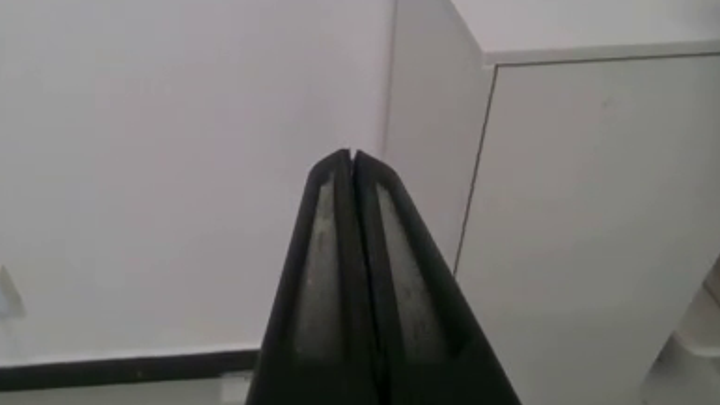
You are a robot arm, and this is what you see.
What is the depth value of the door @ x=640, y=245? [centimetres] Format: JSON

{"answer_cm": 57.1}

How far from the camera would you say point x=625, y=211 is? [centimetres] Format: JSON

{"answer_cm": 53.4}

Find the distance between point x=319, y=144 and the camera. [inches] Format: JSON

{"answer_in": 31.0}

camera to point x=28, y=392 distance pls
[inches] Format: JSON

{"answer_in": 40.6}

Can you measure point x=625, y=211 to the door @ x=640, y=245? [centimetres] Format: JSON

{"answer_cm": 5.5}

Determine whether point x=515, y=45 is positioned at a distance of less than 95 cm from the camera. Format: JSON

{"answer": true}

